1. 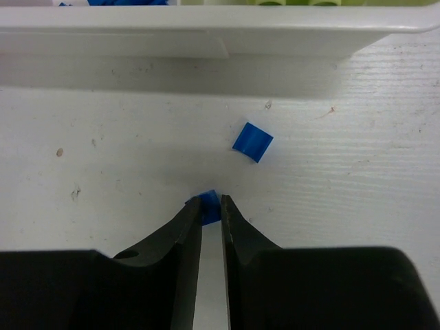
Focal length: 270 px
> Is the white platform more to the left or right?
right
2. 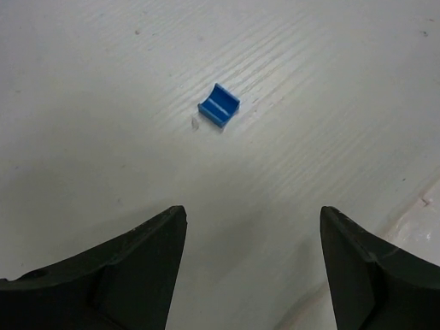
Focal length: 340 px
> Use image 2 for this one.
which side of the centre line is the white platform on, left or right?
right
